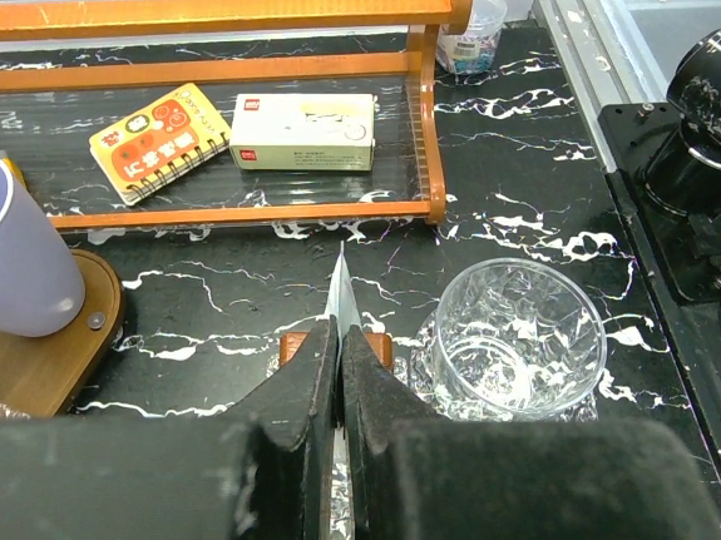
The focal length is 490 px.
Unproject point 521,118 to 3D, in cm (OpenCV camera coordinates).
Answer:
(14.6, -13.8, 45.2)

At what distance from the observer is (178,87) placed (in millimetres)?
454

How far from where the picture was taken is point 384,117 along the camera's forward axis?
44.4cm

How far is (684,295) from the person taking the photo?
0.352m

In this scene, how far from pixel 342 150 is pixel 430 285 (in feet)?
0.405

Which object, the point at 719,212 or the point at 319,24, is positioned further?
the point at 719,212

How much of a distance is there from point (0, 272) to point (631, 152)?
1.516ft

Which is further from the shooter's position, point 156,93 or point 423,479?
point 156,93

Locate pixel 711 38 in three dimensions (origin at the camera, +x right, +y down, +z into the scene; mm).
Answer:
(212, -140, 302)

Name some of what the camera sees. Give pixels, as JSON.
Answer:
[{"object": "clear glass", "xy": [518, 340]}]

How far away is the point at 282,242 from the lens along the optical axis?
0.381m

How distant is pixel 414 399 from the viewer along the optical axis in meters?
0.089

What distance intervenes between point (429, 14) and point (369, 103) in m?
0.126

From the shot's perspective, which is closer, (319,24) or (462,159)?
(319,24)

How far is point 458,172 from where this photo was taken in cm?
41.8

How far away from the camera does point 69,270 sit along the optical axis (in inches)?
11.85

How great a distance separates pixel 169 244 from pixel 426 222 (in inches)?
7.88

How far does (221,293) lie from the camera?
35.8 cm
